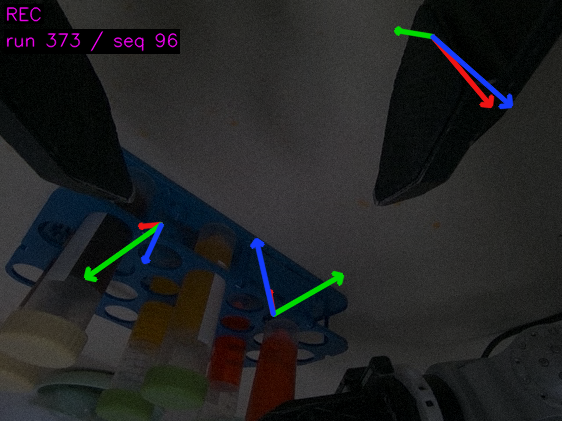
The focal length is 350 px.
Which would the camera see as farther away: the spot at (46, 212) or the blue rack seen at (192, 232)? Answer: It would be the blue rack seen at (192, 232).
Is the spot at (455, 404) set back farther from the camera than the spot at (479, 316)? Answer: No.
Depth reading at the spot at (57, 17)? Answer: Looks like 2.7 inches.
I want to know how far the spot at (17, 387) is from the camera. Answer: 7.5 inches or so.
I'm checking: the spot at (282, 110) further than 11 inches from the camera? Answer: No.
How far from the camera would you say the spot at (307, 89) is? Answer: Roughly 7.4 inches.
